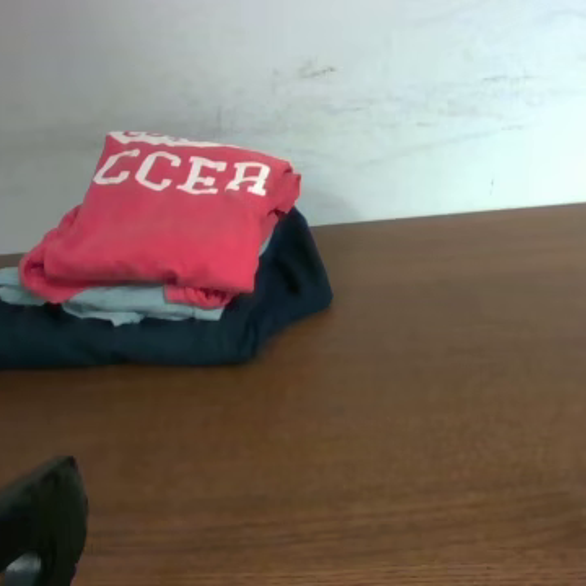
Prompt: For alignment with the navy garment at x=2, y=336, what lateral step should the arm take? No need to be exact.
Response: That's 0.27 m to the left.

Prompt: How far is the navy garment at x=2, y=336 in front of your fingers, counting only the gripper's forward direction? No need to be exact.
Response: I'd say 0.28 m.

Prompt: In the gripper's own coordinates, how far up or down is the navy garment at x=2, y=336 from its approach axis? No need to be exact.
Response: It's 0.14 m down.

